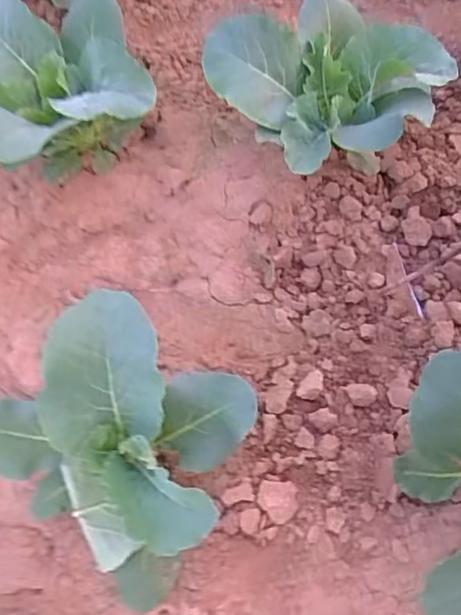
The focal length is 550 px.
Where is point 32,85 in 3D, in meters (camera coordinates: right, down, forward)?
(-0.287, -0.324, 0.780)

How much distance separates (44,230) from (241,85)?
367mm

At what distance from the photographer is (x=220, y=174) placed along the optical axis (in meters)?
0.820

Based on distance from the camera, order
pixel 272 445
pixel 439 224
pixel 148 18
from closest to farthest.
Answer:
1. pixel 272 445
2. pixel 439 224
3. pixel 148 18

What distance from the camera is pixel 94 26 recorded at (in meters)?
0.778

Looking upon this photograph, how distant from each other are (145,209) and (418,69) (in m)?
0.436

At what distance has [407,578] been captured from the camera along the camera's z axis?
1.905ft

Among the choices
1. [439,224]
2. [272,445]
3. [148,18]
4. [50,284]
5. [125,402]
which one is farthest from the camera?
[148,18]

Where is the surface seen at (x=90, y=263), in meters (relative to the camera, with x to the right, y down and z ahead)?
(-0.207, -0.069, 0.823)

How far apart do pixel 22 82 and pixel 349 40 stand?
0.472m

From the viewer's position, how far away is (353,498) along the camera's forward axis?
2.056ft

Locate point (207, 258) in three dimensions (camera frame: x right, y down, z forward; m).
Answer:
(-0.032, -0.073, 0.779)

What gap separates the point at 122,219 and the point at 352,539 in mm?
531

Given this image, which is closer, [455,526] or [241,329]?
[455,526]

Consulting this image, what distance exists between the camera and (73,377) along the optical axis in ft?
1.795

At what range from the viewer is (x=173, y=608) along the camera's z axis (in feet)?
1.980

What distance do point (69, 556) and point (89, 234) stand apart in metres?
0.429

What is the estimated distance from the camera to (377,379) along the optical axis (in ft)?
2.207

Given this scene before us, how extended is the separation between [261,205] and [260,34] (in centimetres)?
23.3

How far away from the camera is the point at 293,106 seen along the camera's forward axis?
71.1cm

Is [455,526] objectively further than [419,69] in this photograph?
No

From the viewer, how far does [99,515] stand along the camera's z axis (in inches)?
23.30

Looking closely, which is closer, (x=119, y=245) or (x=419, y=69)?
(x=419, y=69)
